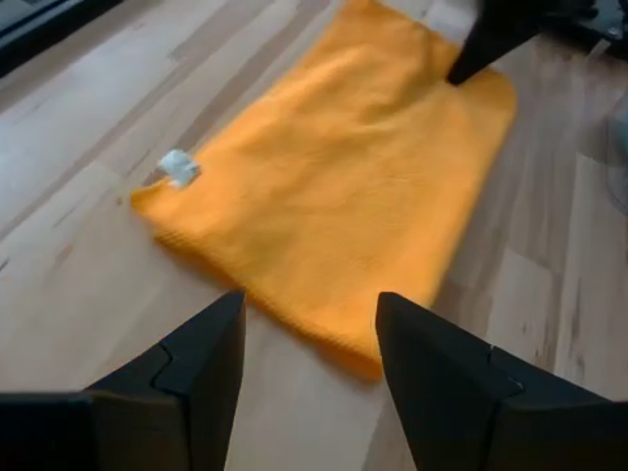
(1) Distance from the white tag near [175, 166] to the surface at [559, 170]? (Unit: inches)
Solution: 12.0 inches
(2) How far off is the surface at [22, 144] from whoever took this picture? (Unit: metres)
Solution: 0.251 metres
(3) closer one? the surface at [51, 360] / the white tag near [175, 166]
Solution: the surface at [51, 360]
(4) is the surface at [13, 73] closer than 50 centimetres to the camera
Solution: yep
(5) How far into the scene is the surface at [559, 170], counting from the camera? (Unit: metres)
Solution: 0.362 metres
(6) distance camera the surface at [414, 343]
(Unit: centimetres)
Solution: 8.3 centimetres
